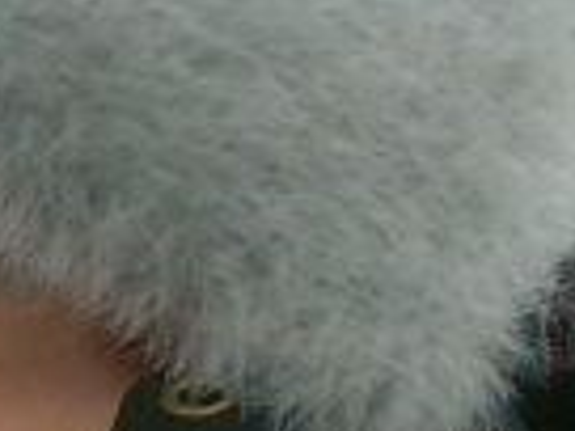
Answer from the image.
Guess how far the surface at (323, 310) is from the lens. Estimated at 0.079 m.
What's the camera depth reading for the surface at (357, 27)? Approximately 0.082 m.
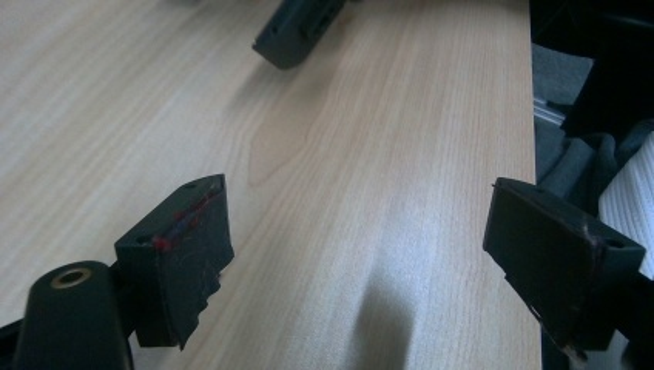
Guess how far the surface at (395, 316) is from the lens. Estimated at 0.122 m.
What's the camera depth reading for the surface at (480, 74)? Approximately 0.205 m.
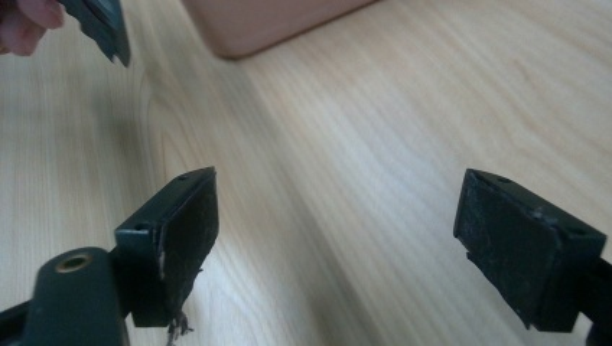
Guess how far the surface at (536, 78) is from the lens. Estimated at 0.197 m.
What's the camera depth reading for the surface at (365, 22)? Approximately 0.240 m.
